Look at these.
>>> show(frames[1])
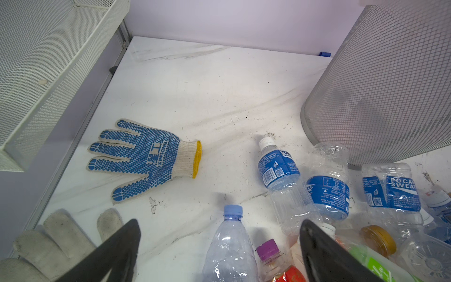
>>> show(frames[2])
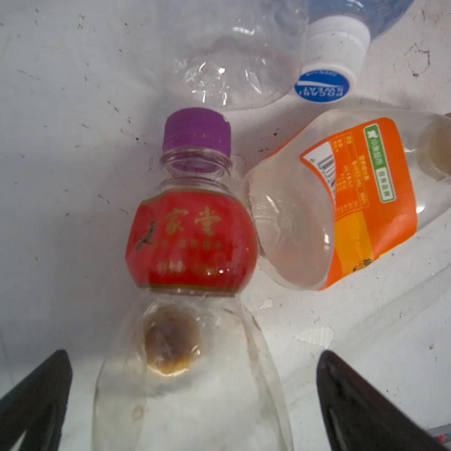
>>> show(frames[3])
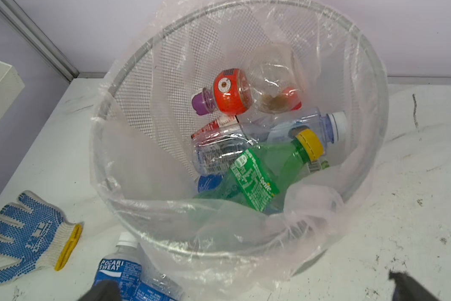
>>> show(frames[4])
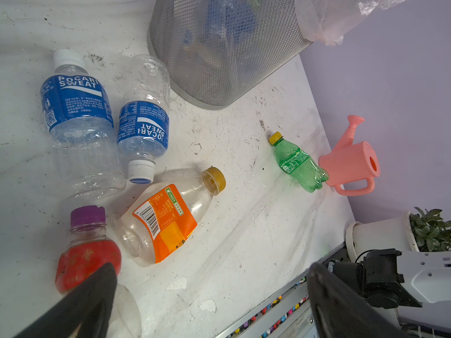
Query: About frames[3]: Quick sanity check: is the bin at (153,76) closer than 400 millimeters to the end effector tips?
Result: yes
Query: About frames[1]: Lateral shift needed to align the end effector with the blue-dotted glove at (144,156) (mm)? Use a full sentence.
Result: The left-right offset of the blue-dotted glove at (144,156) with respect to the end effector is 152 millimeters to the left.
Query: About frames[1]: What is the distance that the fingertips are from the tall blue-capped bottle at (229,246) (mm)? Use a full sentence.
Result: The gap from the gripper tips to the tall blue-capped bottle at (229,246) is around 162 millimeters.
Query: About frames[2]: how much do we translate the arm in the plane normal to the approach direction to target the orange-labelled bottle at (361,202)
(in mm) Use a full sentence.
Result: The planar move that aligns the end effector with the orange-labelled bottle at (361,202) is 91 millimeters to the right and 34 millimeters up.
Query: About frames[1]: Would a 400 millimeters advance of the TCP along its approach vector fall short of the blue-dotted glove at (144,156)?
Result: no
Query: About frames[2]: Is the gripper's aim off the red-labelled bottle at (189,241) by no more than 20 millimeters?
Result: no
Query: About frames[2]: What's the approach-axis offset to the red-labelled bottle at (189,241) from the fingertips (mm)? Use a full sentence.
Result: The gripper's remaining advance to be level with the red-labelled bottle at (189,241) is 16 millimeters.
